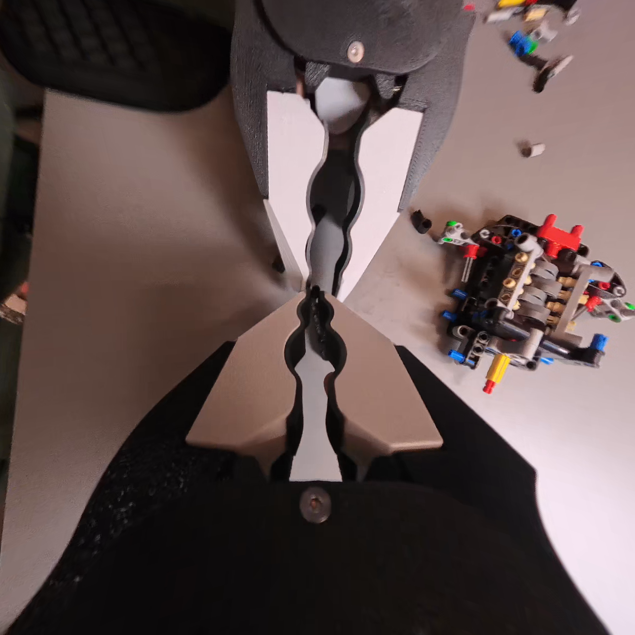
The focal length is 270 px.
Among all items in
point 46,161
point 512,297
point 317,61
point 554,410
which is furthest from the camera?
point 46,161

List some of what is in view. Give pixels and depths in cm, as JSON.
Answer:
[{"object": "grey bush", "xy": [531, 149], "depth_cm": 18.2}, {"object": "dark chair", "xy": [103, 44], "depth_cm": 19.1}]

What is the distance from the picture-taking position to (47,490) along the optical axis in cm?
18.0

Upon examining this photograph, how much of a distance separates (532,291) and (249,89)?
6.75 inches

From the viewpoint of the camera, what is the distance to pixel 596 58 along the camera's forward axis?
0.193 meters

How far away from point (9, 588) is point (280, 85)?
13.20 inches

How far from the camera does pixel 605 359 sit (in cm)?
17.2

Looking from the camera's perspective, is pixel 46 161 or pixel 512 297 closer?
pixel 512 297

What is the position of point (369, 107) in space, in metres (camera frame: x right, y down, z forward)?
(0.025, -0.100, 0.127)

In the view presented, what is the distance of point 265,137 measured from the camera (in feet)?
0.375

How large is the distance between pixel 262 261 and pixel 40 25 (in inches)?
9.36

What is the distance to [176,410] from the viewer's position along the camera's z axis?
7.1 cm

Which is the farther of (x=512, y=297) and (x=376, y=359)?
(x=512, y=297)

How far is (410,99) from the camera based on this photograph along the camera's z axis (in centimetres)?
11.1

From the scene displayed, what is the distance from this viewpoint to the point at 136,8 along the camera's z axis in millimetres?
193

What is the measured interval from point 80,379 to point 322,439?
0.174m

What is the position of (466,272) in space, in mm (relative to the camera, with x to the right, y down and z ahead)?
(94, -29, 168)

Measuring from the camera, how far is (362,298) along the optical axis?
185 millimetres
